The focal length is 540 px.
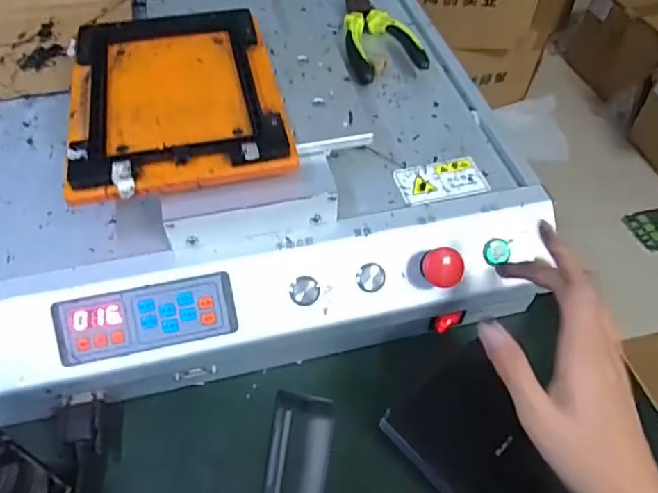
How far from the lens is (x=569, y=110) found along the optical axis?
1.958 m

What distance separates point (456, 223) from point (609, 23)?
178.1 cm

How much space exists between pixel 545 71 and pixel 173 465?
207.1cm

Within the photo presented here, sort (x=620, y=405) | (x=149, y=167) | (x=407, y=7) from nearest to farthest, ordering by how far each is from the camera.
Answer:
(x=620, y=405) → (x=149, y=167) → (x=407, y=7)

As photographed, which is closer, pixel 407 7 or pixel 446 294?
pixel 446 294

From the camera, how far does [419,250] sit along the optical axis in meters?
0.398

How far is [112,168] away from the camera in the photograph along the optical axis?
345 millimetres

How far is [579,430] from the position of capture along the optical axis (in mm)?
291

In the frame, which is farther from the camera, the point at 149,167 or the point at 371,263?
the point at 371,263

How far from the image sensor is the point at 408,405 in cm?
42.1

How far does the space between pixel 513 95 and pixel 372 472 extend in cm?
163.1

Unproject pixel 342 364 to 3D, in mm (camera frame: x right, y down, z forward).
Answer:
(12, 99, 456)

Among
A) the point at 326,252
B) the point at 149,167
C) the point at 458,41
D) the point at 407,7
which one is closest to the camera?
the point at 149,167

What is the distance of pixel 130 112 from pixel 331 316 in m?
0.210

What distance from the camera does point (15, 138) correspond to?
44.6 cm

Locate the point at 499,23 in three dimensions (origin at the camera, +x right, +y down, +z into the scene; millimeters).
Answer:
(496, -651, 1557)

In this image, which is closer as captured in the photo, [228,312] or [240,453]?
[228,312]

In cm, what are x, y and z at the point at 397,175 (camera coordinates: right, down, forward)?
(5.5, -5.7, 43.0)

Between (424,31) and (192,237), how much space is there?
0.345m

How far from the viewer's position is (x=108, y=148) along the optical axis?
365 millimetres

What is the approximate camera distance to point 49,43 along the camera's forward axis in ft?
1.656

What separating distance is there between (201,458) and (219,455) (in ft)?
0.045

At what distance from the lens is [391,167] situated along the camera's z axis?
0.434 metres
